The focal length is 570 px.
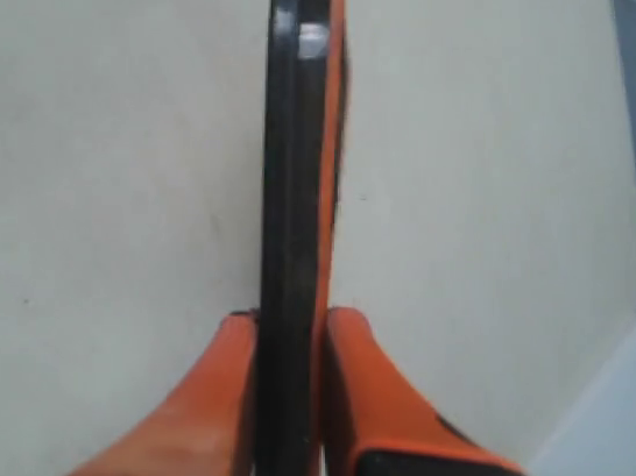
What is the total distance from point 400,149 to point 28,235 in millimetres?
232

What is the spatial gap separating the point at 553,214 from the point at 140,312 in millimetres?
382

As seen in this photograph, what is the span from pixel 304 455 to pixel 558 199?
0.473 m

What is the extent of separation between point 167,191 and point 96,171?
3.6 centimetres

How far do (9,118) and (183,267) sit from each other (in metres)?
0.106

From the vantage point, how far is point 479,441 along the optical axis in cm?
50.4

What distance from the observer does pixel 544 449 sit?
22.88 inches

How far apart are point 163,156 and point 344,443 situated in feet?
0.695

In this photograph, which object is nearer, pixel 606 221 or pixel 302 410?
pixel 302 410

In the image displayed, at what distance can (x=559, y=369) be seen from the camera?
57.4 cm

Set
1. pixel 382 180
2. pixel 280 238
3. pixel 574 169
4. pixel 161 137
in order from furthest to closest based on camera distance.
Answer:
1. pixel 574 169
2. pixel 382 180
3. pixel 161 137
4. pixel 280 238

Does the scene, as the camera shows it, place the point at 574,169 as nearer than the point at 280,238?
No

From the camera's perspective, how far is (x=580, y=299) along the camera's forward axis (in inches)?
22.75

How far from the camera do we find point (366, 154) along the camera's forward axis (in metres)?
0.360

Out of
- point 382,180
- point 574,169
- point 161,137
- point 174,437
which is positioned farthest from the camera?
point 574,169

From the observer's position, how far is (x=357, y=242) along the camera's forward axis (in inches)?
14.51

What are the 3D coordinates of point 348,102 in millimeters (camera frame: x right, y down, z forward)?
(19, -82, 344)

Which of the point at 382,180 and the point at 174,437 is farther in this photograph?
the point at 382,180

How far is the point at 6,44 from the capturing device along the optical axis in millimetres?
223

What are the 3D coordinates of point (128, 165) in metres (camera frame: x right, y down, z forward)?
(-0.088, -0.034, 0.264)

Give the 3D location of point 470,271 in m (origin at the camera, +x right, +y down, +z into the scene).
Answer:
(0.117, 0.026, 0.452)

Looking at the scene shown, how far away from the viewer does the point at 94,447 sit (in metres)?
0.280

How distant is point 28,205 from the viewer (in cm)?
23.9
